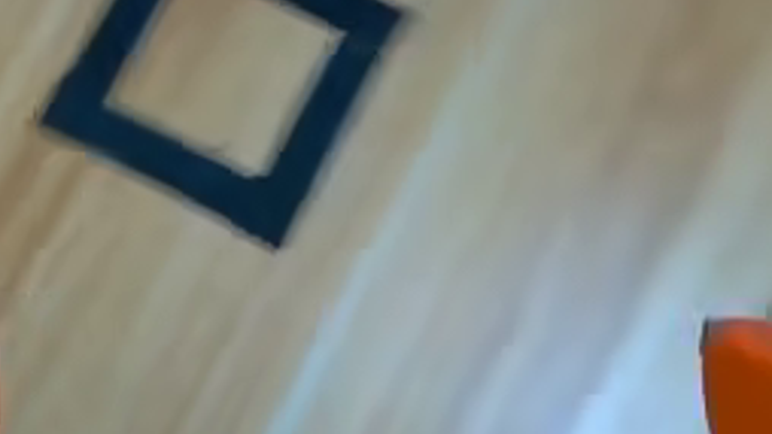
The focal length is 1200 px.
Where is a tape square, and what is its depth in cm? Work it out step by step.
Position in the image: (223, 71)
Edge pixels: (110, 9), (344, 132)
Size in pixels = sqrt((344 - 110)^2 + (132 - 9)^2) = 264 px
Actual size: about 9.9 cm
Depth = focal length * actual size / size in pixels = 1200 * 9.9 / 264 = 45.0 cm
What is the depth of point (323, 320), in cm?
42.0
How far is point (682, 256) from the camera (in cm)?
41.6
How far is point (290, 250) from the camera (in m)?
0.425
